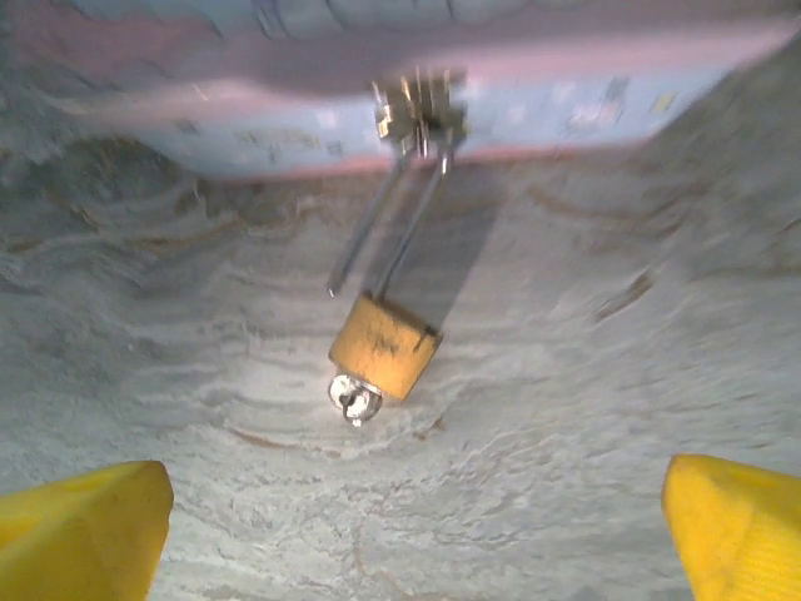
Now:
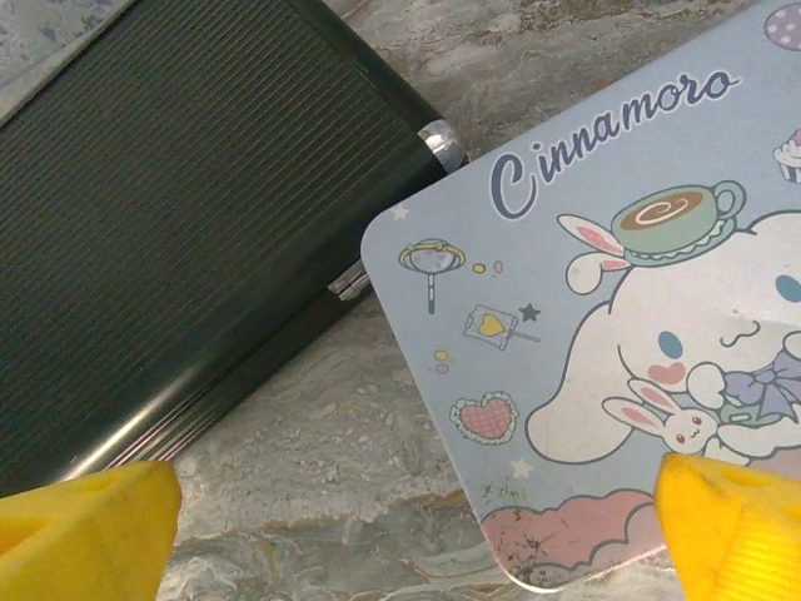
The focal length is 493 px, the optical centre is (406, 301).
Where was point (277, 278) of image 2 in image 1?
out of view
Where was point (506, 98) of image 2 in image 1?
out of view
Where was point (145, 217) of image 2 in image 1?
out of view
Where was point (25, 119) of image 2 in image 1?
out of view
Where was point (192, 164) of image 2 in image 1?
out of view
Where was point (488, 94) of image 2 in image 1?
out of view
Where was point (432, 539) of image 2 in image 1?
[109, 186]
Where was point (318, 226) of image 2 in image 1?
out of view
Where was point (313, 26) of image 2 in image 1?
out of view
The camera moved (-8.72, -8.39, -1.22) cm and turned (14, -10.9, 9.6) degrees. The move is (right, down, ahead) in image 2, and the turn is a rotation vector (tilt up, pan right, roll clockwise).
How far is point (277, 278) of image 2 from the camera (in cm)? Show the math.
Match in image 1: out of view, so can't triangulate
Depth ≈ 19.2 cm
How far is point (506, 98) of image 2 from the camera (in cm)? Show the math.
Match in image 1: out of view, so can't triangulate
Depth ≈ 25.5 cm
